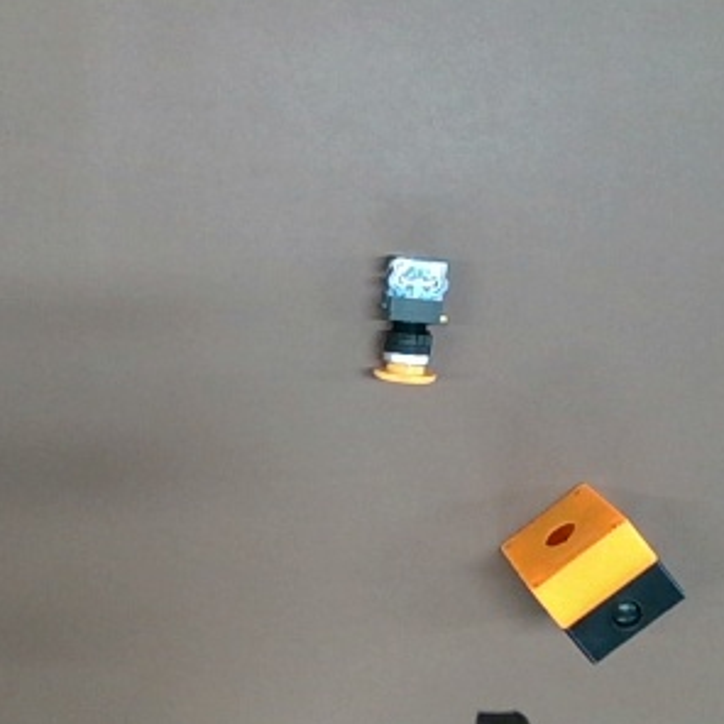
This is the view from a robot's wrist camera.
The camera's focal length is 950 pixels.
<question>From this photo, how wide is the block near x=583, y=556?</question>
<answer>92 mm.</answer>
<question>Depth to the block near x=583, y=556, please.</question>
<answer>563 mm.</answer>
